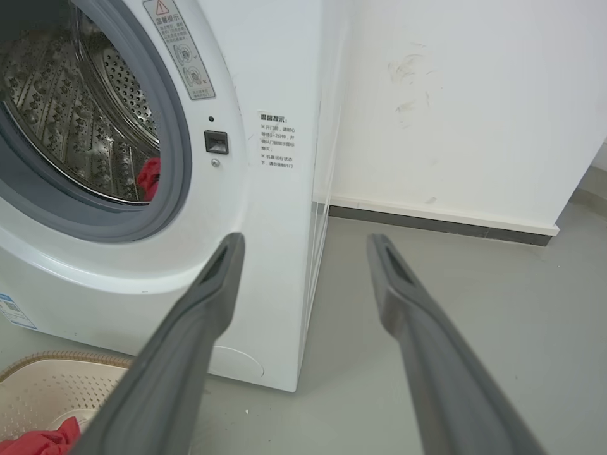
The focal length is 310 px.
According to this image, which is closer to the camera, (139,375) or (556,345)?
(139,375)

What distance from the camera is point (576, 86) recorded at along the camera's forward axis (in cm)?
70.2

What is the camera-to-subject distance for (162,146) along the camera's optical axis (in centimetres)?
31.0

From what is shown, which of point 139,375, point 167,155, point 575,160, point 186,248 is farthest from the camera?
point 575,160

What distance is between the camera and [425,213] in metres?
0.95

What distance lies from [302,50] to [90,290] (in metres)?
0.47

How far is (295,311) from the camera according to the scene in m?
0.41

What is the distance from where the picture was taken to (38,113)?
0.50 metres

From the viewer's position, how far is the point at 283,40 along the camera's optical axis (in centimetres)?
22.1

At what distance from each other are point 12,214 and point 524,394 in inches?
36.57

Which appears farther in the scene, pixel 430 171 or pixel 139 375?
pixel 430 171

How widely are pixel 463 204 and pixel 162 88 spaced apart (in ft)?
2.88

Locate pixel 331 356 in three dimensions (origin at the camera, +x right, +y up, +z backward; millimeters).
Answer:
(55, -266, -647)

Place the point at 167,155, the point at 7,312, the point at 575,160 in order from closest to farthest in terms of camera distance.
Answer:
the point at 167,155, the point at 7,312, the point at 575,160

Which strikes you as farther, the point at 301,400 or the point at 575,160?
the point at 575,160

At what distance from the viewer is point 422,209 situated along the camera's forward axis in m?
0.95

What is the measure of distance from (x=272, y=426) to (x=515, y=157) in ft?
2.81

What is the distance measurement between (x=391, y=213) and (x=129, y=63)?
837 millimetres

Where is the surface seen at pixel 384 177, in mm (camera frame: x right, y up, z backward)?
(234, 149, -917)

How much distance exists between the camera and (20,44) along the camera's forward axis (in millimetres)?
441

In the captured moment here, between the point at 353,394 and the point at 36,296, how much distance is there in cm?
59.2

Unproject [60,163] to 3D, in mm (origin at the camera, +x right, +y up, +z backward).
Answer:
(-391, 103, -486)

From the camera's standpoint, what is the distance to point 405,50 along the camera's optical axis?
0.72 m
